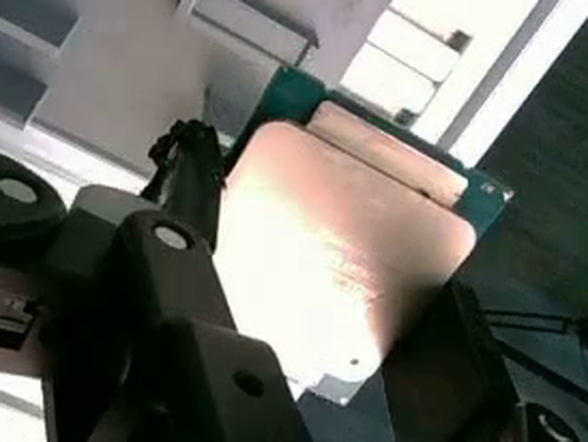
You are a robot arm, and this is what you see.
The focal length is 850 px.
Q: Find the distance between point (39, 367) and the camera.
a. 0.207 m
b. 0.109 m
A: b
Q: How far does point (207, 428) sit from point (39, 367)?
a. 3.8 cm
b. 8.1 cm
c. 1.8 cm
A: a
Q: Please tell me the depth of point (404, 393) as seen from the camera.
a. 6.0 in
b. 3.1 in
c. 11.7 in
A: a
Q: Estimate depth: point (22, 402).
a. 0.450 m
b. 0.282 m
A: a
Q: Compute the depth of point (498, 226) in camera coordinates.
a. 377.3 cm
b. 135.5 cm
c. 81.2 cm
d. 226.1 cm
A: b
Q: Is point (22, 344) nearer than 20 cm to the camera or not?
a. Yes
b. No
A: a
